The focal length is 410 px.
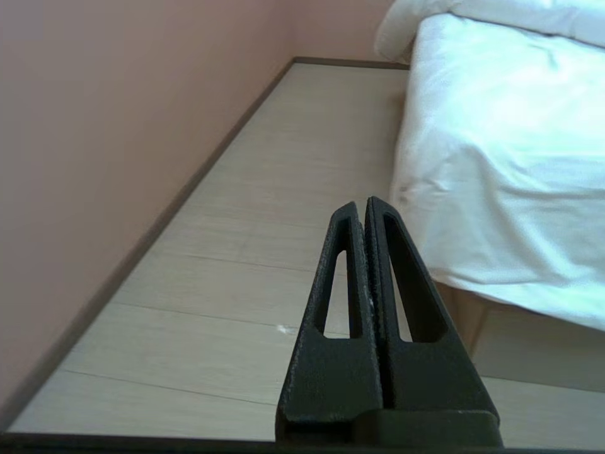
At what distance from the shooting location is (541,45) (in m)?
0.810

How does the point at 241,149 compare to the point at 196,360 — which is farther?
the point at 241,149

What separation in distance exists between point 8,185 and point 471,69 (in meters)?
0.835

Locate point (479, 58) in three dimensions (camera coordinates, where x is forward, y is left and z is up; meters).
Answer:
(0.741, -0.326, 0.309)

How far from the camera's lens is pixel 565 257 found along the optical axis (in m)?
0.571

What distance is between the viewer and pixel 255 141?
1.772m

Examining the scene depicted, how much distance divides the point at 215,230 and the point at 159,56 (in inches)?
20.34

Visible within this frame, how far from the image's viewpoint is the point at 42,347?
2.846 ft

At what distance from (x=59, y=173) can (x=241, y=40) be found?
3.744 ft

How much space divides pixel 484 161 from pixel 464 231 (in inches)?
4.35

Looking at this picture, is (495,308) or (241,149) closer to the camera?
(495,308)

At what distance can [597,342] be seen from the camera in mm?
719

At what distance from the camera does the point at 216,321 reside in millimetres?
998

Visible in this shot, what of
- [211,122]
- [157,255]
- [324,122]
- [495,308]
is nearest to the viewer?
[495,308]

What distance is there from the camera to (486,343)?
2.557ft

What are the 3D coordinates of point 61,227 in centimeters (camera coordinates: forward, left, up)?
(88.9, 50.4, -0.1)

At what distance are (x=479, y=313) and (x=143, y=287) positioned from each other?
2.704 feet

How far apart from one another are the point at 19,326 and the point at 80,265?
186mm

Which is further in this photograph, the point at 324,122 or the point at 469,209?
the point at 324,122

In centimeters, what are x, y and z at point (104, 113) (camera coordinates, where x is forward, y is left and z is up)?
(98.5, 45.8, 26.3)

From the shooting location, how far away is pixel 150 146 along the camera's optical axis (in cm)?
118.3

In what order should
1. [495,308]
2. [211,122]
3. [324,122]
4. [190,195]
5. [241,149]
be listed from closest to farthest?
[495,308]
[190,195]
[211,122]
[241,149]
[324,122]

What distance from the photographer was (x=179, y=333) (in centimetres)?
97.2
